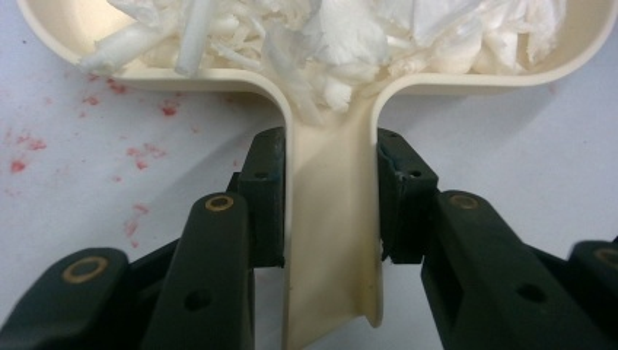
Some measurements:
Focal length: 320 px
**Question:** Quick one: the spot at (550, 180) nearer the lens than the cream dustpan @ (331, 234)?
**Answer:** No

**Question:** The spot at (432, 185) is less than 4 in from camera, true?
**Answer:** Yes

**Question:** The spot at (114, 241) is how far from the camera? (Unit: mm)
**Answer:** Approximately 109 mm

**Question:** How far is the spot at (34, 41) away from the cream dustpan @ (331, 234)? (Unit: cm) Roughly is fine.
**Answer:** Approximately 12 cm

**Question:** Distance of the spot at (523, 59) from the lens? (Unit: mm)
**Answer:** Approximately 100 mm

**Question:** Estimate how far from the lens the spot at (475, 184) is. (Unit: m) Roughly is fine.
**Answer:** Approximately 0.12 m

